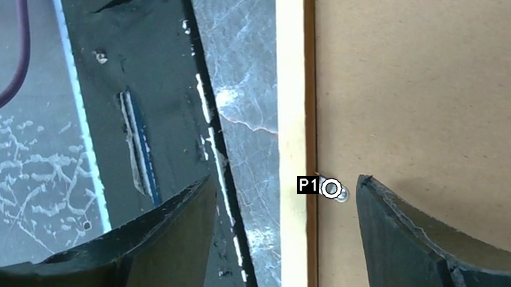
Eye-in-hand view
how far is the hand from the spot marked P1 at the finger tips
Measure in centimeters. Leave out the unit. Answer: 4.7
